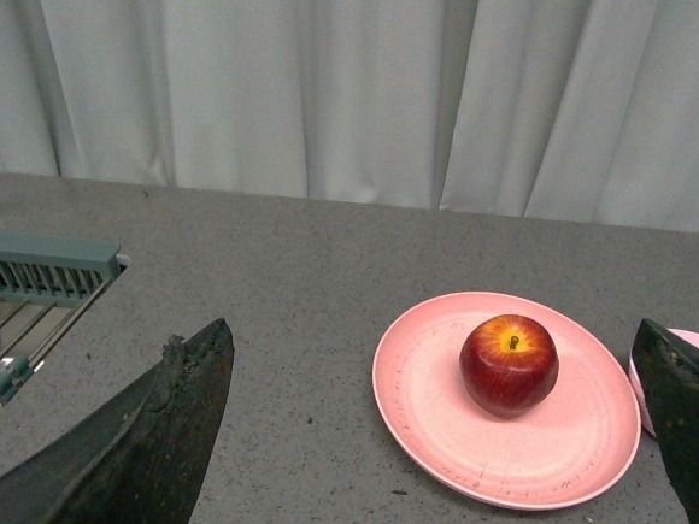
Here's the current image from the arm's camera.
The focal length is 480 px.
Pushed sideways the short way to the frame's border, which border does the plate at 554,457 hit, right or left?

right

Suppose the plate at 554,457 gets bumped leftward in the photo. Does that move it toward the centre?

yes

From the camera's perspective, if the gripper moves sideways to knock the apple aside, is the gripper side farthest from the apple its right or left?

left

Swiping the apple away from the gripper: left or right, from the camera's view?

right

